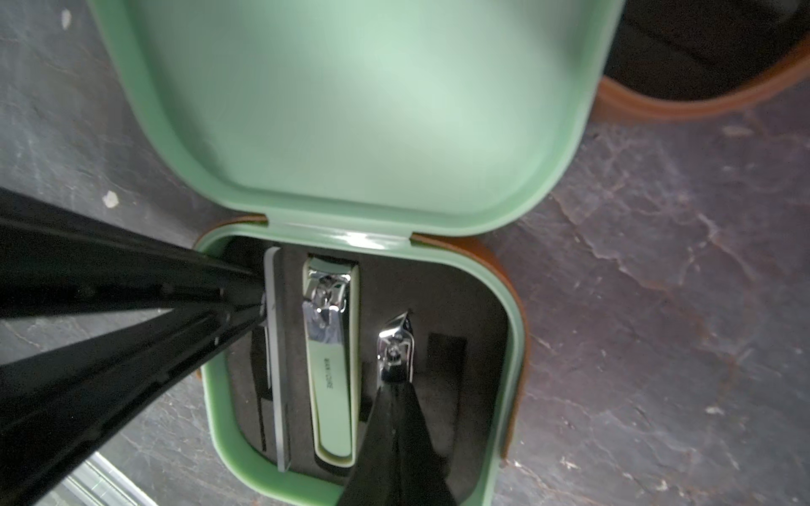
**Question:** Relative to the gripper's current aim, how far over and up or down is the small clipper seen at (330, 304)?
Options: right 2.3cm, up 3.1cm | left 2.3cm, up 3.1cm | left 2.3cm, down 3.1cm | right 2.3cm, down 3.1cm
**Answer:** left 2.3cm, up 3.1cm

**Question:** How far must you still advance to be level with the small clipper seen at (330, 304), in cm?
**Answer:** 1.1cm

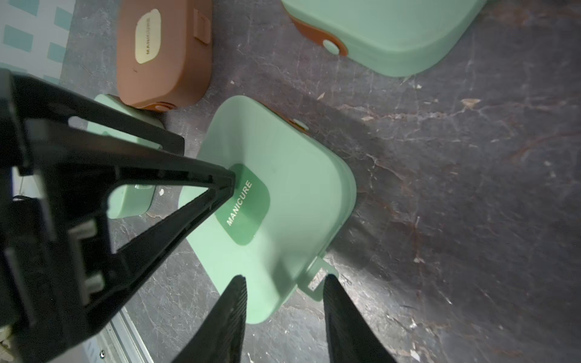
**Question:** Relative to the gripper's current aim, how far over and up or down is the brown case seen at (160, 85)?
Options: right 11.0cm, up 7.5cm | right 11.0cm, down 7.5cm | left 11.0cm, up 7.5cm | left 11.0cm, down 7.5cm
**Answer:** left 11.0cm, up 7.5cm

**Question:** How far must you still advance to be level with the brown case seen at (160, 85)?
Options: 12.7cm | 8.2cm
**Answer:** 12.7cm

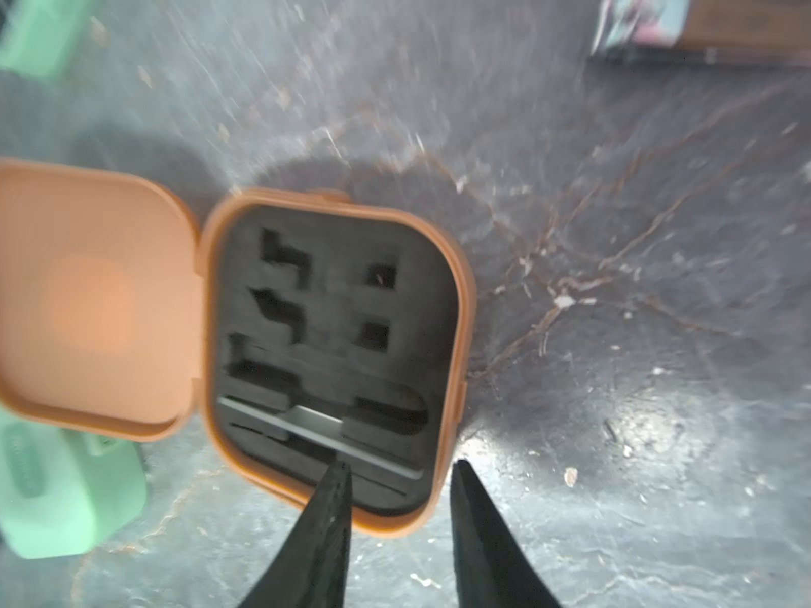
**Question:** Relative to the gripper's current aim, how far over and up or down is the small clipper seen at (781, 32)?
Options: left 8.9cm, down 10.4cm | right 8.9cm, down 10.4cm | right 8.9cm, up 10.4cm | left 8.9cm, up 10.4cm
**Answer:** right 8.9cm, up 10.4cm

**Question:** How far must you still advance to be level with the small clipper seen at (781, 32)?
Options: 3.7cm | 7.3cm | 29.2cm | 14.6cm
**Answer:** 3.7cm

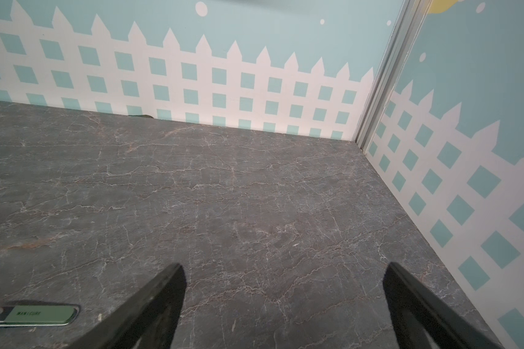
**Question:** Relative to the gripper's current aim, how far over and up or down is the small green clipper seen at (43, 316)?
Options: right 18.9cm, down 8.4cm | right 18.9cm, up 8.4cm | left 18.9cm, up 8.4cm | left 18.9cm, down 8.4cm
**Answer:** left 18.9cm, down 8.4cm

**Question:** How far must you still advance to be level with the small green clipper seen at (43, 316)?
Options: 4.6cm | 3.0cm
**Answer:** 3.0cm

